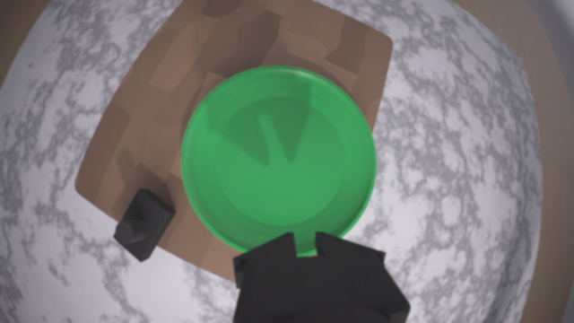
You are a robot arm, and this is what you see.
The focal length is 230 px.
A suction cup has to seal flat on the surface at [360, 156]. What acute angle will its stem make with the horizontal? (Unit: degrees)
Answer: 64 deg
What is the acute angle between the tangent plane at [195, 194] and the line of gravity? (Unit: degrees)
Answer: 54 deg
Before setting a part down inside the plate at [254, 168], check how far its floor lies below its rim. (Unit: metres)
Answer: 0.014 meters
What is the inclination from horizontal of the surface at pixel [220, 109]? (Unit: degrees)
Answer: 24 deg
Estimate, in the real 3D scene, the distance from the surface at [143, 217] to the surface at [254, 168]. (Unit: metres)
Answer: 0.118 meters
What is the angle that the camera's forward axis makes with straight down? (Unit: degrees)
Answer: 12 deg
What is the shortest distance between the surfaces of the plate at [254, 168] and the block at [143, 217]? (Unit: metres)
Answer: 0.021 meters
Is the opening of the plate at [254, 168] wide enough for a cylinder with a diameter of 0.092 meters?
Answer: yes
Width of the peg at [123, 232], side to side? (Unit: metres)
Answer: 0.019 meters
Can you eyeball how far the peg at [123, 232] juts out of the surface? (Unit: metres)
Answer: 0.029 meters
